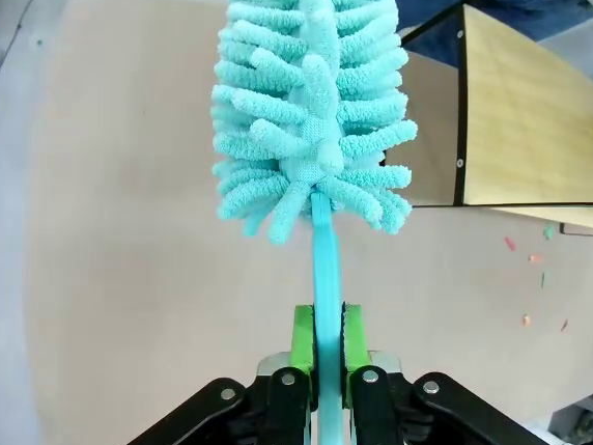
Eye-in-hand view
How much depth separates the duster at 310,106 from the shelf at 533,124?
=> 199 millimetres
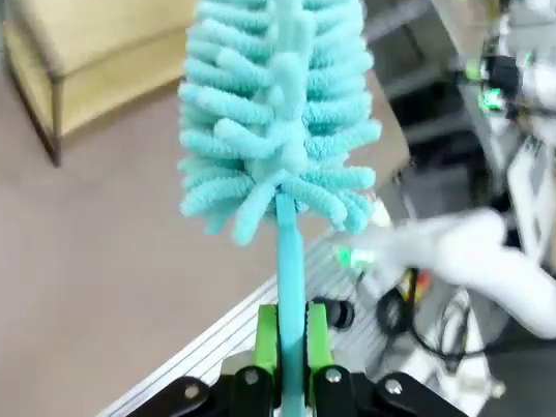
How much depth separates the shelf at 92,31 from the spot at 161,128?
=> 375 millimetres
